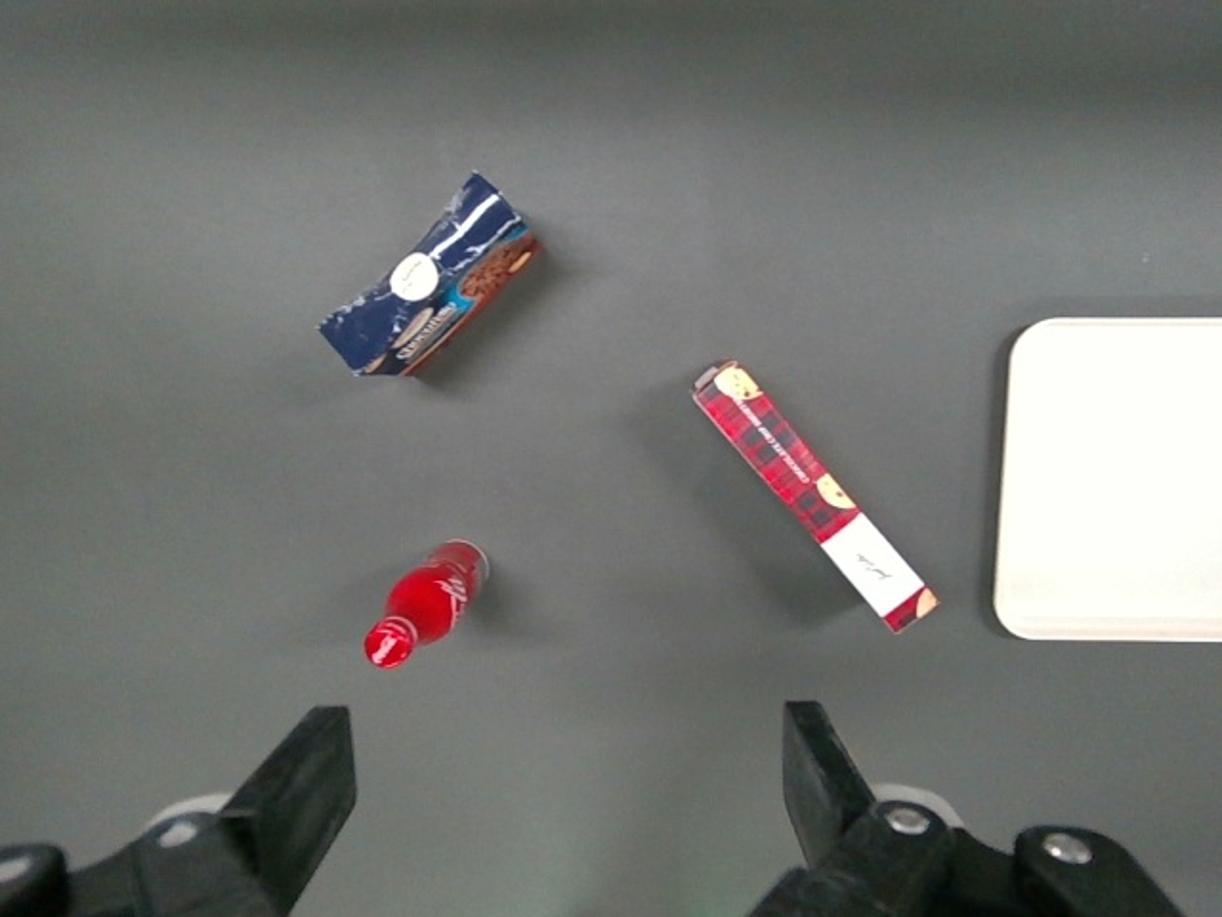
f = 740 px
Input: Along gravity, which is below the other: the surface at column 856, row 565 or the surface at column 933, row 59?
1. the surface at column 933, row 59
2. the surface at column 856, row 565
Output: 1. the surface at column 933, row 59
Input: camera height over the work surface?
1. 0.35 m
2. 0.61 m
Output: 2. 0.61 m
